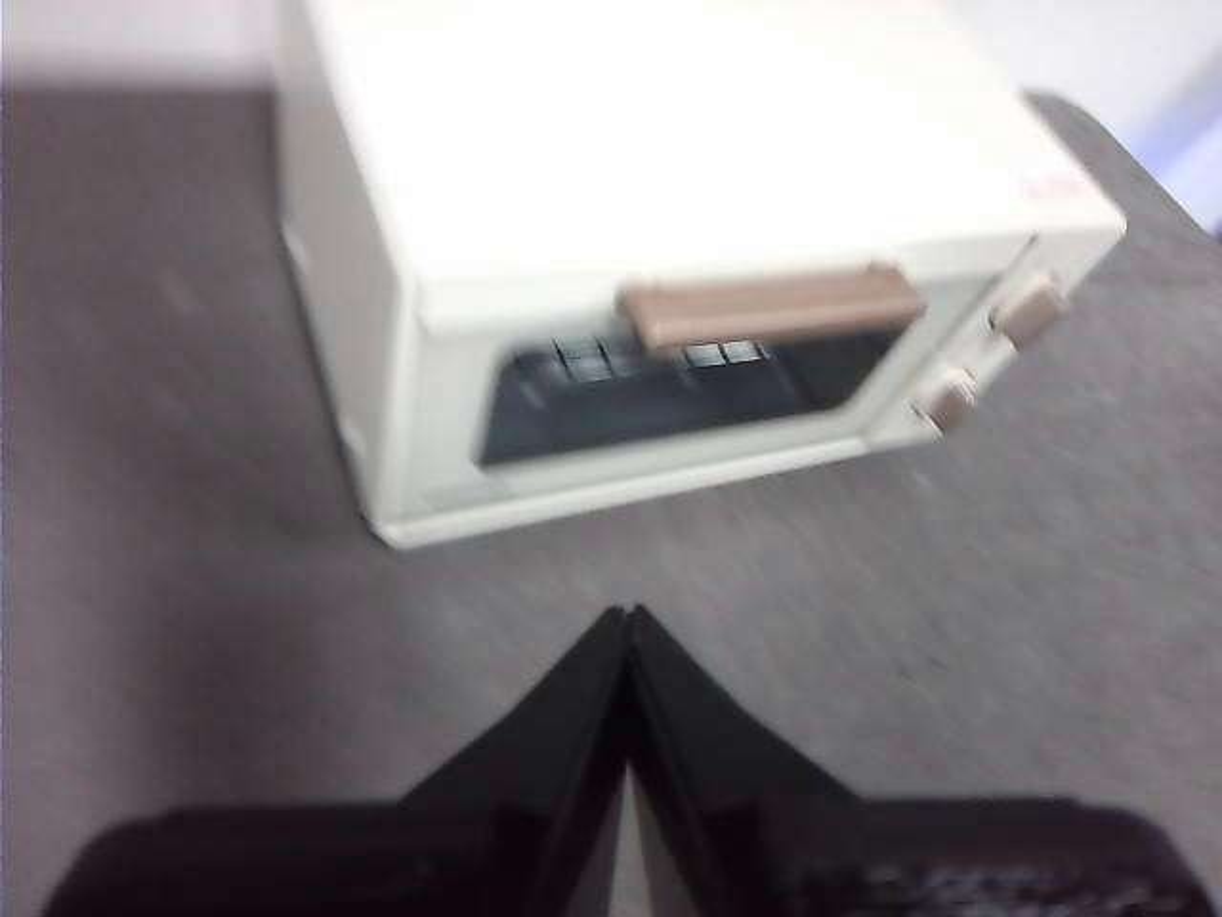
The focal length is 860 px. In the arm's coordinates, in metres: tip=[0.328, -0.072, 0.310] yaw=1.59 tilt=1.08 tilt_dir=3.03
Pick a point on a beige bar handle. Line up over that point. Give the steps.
Beige bar handle: at (766, 310)
Spot straight below the gripper: below the picture
Gap right in the picture ≈ 0.080 m
Gap up in the picture ≈ 0.211 m
Picture right, in the arm's axes = (cos(yaw), sin(yaw)) = (cos(1.59), sin(1.59)) = (-0.019, 1.000)
Picture up, in the arm's axes = (-sin(yaw), cos(yaw)) = (-1.000, -0.019)
Move = gap right × picture right + gap up × picture up = 0.080 × (-0.019, 1.000) + 0.211 × (-1.000, -0.019) = (-0.213, 0.076) m
Target = tip + move = (0.328, -0.072) + (-0.213, 0.076) = (0.115, 0.004) m
Length of the move = √((-0.213)² + 0.076²) = 0.226 m
Lined up before moving (within 0.02 m)? 0.226 ≥ 0.02, so no
